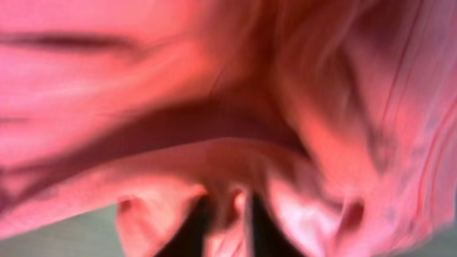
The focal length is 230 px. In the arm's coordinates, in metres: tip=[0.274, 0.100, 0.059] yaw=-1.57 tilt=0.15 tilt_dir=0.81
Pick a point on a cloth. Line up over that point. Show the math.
Cloth: at (180, 101)
Where the gripper would land: (238, 145)
Offset right in the image ≈ -0.040 m
Offset up in the image ≈ 0.030 m
Image right, in the arm's axes = (cos(yaw), sin(yaw)) = (cos(-1.57), sin(-1.57)) = (0.001, -1.000)
Image up, in the arm's axes = (-sin(yaw), cos(yaw)) = (1.000, 0.001)
Move = offset right * image right + offset up * image up = -0.040 * (0.001, -1.000) + 0.030 * (1.000, 0.001) = (0.030, 0.040) m
Target = tip + move = (0.274, 0.100) + (0.030, 0.040) = (0.304, 0.140) m
Distance to move = sqrt(0.030^2 + 0.040^2) = 0.050 m
Lined up already (within 0.02 m)? 0.050 >= 0.02, so no
